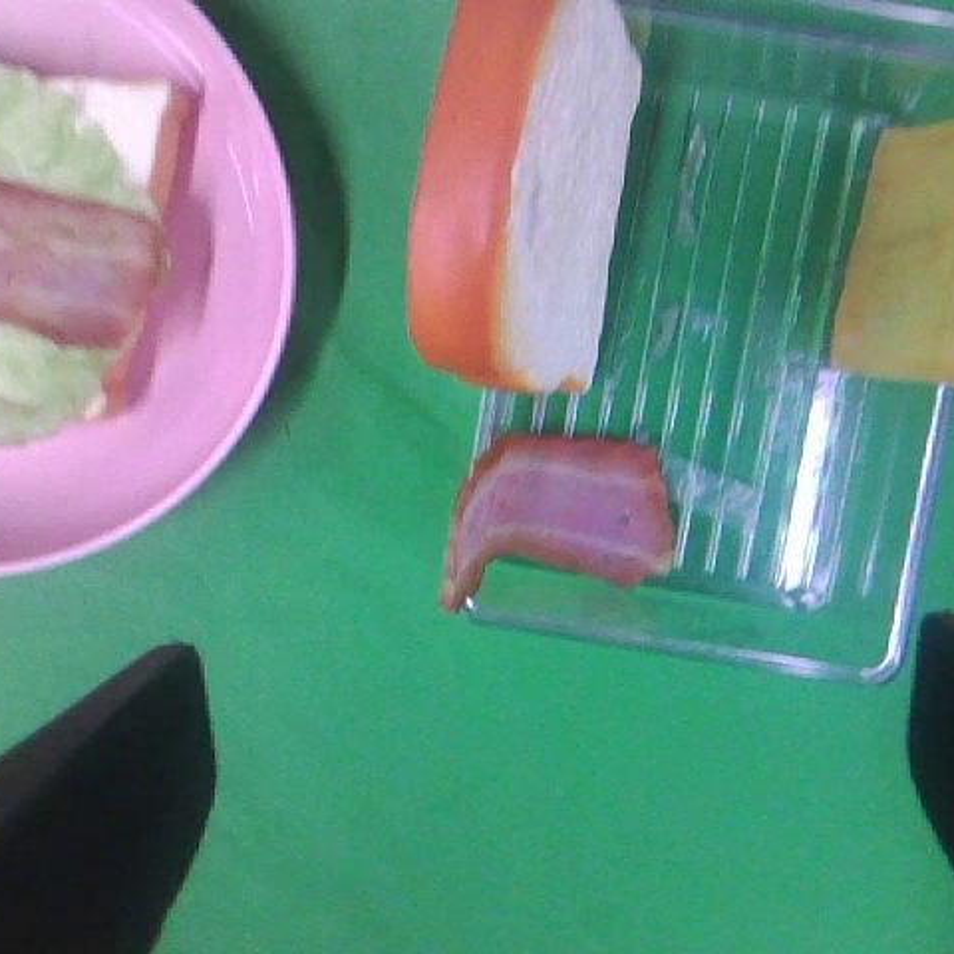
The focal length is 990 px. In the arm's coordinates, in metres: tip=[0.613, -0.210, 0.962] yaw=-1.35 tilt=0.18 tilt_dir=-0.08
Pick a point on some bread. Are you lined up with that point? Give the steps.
Bread: at (519, 183)
Going straight down, the gripper lands at: (499, 432)
Offset right in the image ≈ 0.001 m
Offset up in the image ≈ 0.065 m
Image right, in the arm's axes = (cos(yaw), sin(yaw)) = (cos(-1.35), sin(-1.35)) = (0.219, -0.976)
Image up, in the arm's axes = (-sin(yaw), cos(yaw)) = (0.976, 0.219)
Move = offset right × image right + offset up × image up = 0.001 × (0.219, -0.976) + 0.065 × (0.976, 0.219) = (0.064, 0.013) m
New position = tip + move = (0.613, -0.210) + (0.064, 0.013) = (0.677, -0.197) m
Distance to move = √(0.064² + 0.013²) = 0.065 m
Lined up (within 0.02 m)? 0.065 ≥ 0.02, so no
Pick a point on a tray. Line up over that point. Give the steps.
Tray: at (797, 462)
Going straight down, the gripper lands at: (499, 432)
Offset right in the image ≈ 0.103 m
Offset up in the image ≈ -0.017 m
Image right, in the arm's axes = (cos(yaw), sin(yaw)) = (cos(-1.35), sin(-1.35)) = (0.219, -0.976)
Image up, in the arm's axes = (-sin(yaw), cos(yaw)) = (0.976, 0.219)
Move = offset right × image right + offset up × image up = 0.103 × (0.219, -0.976) + (-0.017) × (0.976, 0.219) = (0.006, -0.104) m
New position = tip + move = (0.613, -0.210) + (0.006, -0.104) = (0.619, -0.314) m
Distance to move = √(0.006² + (-0.104)²) = 0.104 m
Lined up before moving (within 0.02 m)? 0.104 ≥ 0.02, so no
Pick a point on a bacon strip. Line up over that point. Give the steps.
Bacon strip: at (56, 267)
Going straight down, the gripper lands at: (499, 432)
Offset right in the image ≈ -0.130 m
Offset up in the image ≈ 0.045 m
Image right, in the arm's axes = (cos(yaw), sin(yaw)) = (cos(-1.35), sin(-1.35)) = (0.219, -0.976)
Image up, in the arm's axes = (-sin(yaw), cos(yaw)) = (0.976, 0.219)
Move = offset right × image right + offset up × image up = -0.130 × (0.219, -0.976) + 0.045 × (0.976, 0.219) = (0.015, 0.137) m
New position = tip + move = (0.613, -0.210) + (0.015, 0.137) = (0.628, -0.073) m
Distance to move = √(0.015² + 0.137²) = 0.138 m
Lined up before moving (within 0.02 m)? 0.138 ≥ 0.02, so no
